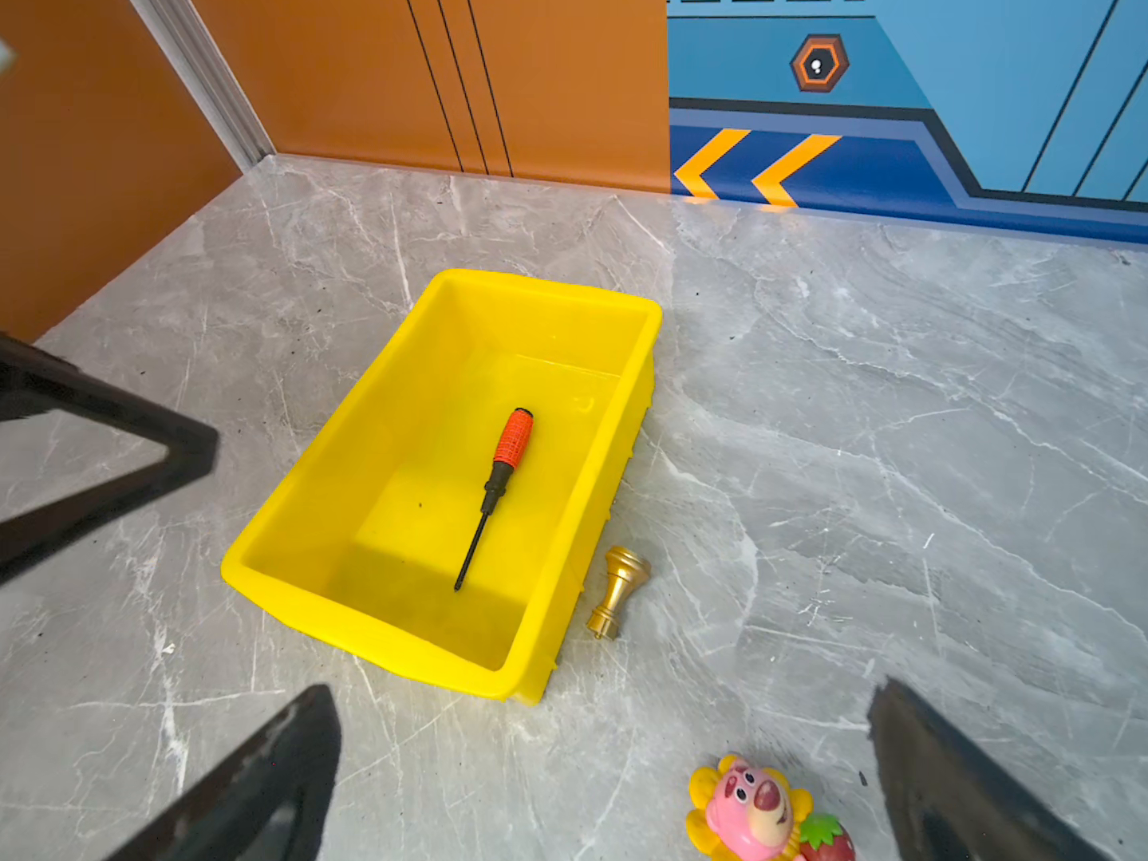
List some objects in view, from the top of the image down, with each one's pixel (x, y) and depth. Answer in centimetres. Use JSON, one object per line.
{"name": "red black screwdriver", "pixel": [513, 442], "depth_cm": 37.9}
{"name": "yellow plastic bin", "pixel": [359, 550], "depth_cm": 36.3}
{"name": "gold metal object", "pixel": [627, 570], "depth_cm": 30.8}

